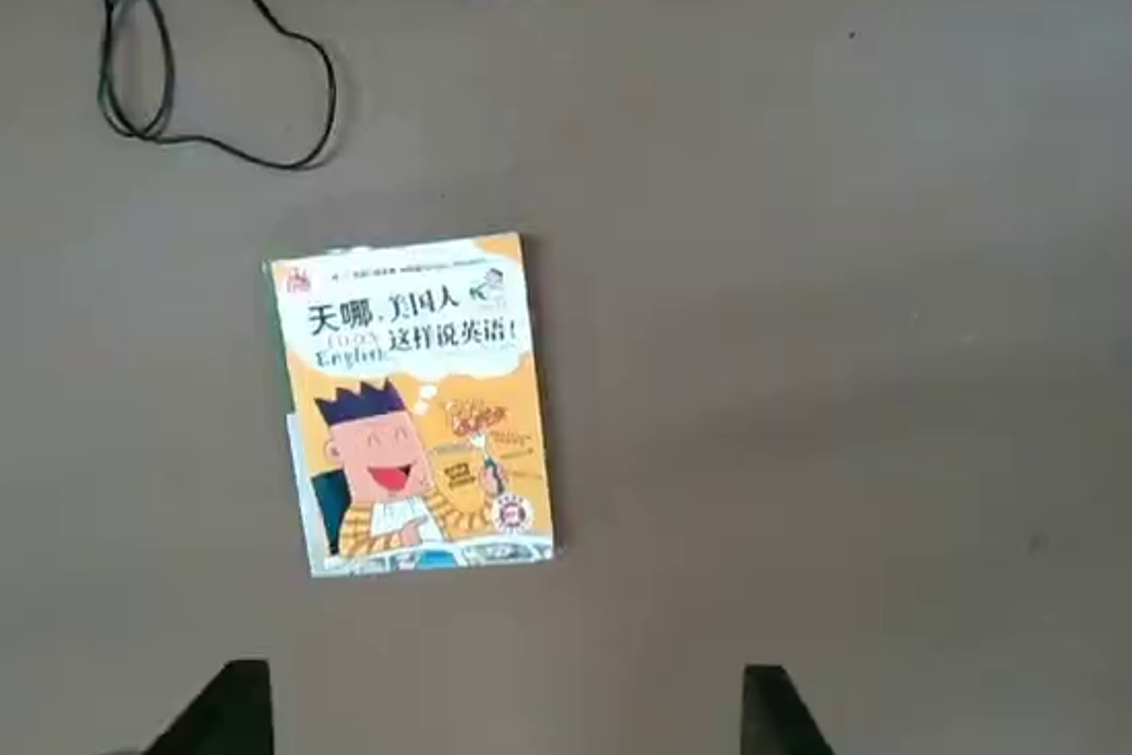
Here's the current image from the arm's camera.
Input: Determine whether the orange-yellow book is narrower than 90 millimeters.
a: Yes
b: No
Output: b: No
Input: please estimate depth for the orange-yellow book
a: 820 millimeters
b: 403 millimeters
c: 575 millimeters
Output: c: 575 millimeters
